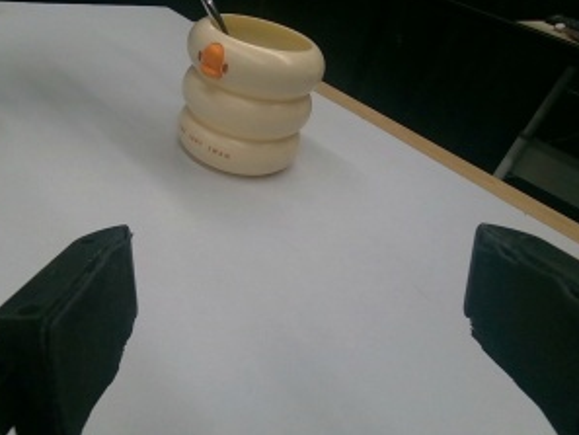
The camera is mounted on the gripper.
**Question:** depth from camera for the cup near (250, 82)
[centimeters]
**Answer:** approx. 28.5 cm

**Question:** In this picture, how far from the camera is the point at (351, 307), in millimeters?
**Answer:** approx. 258 mm

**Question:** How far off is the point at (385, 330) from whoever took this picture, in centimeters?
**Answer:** approx. 25.0 cm

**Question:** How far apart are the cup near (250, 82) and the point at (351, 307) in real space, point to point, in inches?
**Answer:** approx. 6.3 in

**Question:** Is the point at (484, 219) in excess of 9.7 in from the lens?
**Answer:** yes

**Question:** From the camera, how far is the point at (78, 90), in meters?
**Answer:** approx. 0.374 m

